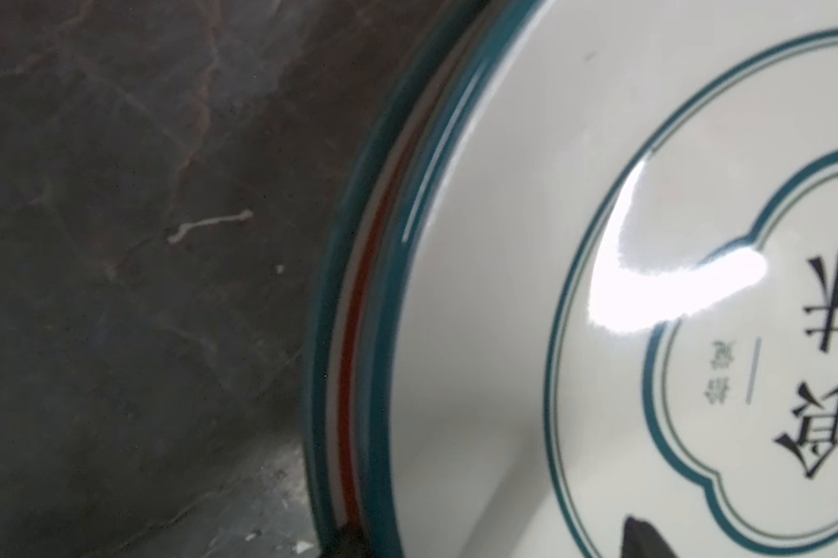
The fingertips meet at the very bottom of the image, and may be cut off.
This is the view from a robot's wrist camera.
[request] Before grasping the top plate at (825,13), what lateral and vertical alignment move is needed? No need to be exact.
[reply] Right: 59 millimetres, up: 76 millimetres.
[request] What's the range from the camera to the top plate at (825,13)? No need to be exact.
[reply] 97 millimetres.
